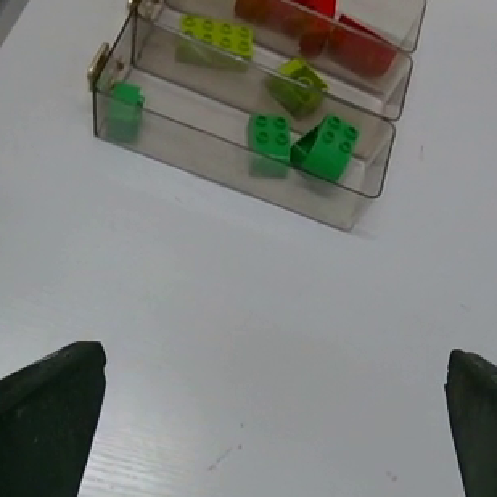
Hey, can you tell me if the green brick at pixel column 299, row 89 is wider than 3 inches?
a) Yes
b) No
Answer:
b)
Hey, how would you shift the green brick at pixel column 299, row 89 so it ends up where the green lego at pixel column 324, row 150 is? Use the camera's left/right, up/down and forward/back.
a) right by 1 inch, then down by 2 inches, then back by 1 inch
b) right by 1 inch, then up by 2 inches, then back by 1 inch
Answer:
a)
